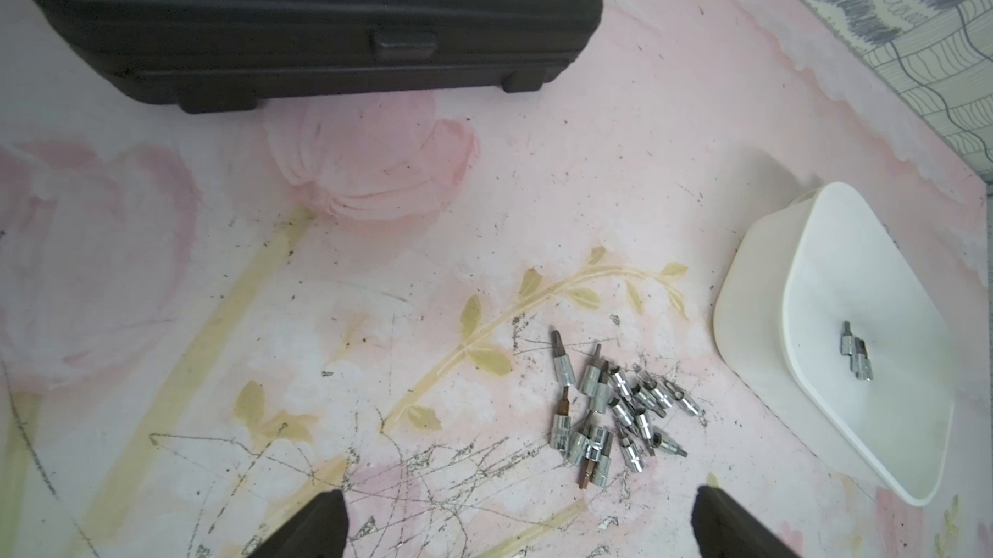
### Suppose a robot drags the black tool case at <209, 46> a little to the left. Relative to the image, is that away from the centre or toward the centre?
away from the centre

### Is it true that the white storage box at <821, 271> is anywhere but the left half of the image?
yes

